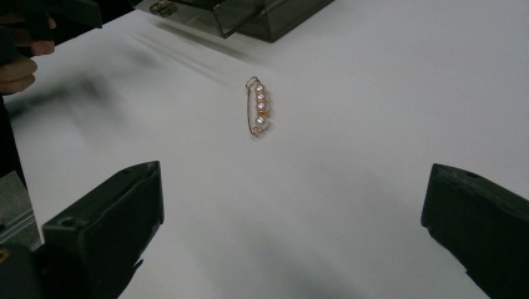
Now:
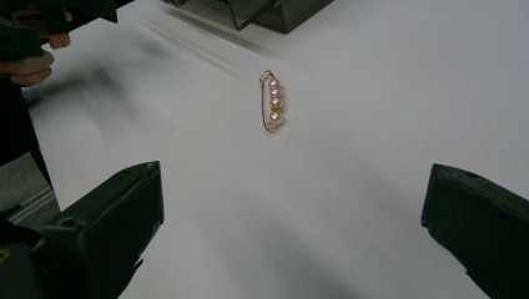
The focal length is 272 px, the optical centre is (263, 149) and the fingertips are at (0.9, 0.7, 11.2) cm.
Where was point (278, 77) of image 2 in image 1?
[264, 83]
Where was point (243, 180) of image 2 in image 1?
[229, 185]
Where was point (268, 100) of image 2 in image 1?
[254, 105]
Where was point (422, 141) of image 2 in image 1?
[417, 143]
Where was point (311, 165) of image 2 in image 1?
[298, 168]
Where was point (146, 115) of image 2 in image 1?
[131, 123]
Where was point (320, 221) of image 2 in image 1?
[309, 225]
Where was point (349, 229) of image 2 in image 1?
[342, 233]
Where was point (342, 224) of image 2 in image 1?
[334, 228]
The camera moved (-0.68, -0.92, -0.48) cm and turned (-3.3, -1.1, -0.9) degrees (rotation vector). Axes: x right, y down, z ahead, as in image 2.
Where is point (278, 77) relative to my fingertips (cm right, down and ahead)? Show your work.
In image 1: (264, 83)
Lens distortion: small
Corrected for the turn = (264, 83) rotated by (3.3, 1.1, 0.9) degrees = (270, 66)
Disparity in y = 66 - 77 = -11 px
Pixels from centre = 66 - 149 = -83 px
Depth = (focal length * move down - pixels from centre * move ahead) / disparity = (272 * (-0.92) - (-83) * (-0.48)) / (-11) = (-250.24 - 39.84) / (-11) = -290.08 / (-11) = 26.4 cm
Right of the camera = (x - centre x) * depth / focal length = (278 - 263) * 26.4 / 272 = 1.5 cm
Down from the camera = (y - centre y) * depth / focal length = (77 - 149) * 26.4 / 272 = -7.0 cm
Offset = (right, down, depth) - fingertips = (1.5, -7.0, 26.4) - (0.9, 0.7, 11.2) = (0.6, -7.7, 15.2) cm
Would the fingertips close on that exact spot? no
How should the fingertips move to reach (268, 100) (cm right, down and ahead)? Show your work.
In image 1: (254, 105)
Lens distortion: small
Corrected for the turn = (254, 105) rotated by (3.3, 1.1, 0.9) degrees = (260, 89)
Disparity in y = 89 - 100 = -11 px
Pixels from centre = 89 - 149 = -60 px
Depth = (focal length * move down - pixels from centre * move ahead) / disparity = (272 * (-0.92) - (-60) * (-0.48)) / (-11) = (-250.24 - 28.8) / (-11) = -279.04 / (-11) = 25.4 cm
Right of the camera = (x - centre x) * depth / focal length = (268 - 263) * 25.4 / 272 = 0.5 cm
Down from the camera = (y - centre y) * depth / focal length = (100 - 149) * 25.4 / 272 = -4.6 cm
Offset = (right, down, depth) - fingertips = (0.5, -4.6, 25.4) - (0.9, 0.7, 11.2) = (-0.4, -5.3, 14.2) cm
Would the fingertips close on that exact spot? no
